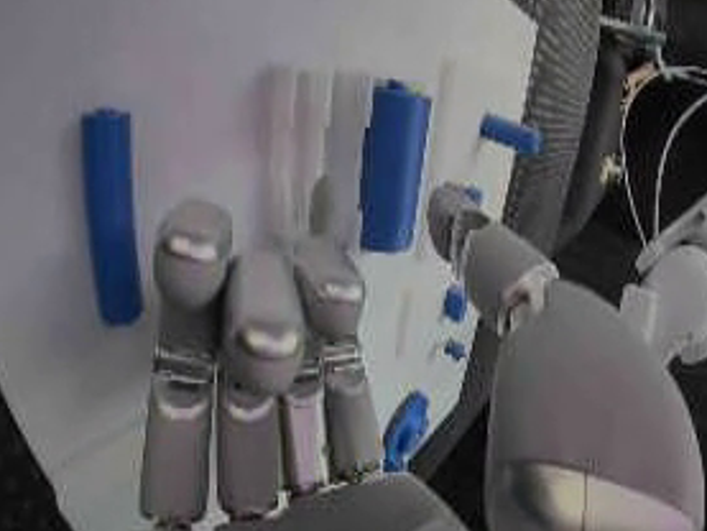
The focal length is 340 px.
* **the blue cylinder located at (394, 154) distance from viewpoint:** 14.0 cm
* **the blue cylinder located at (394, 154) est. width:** 2.4 cm
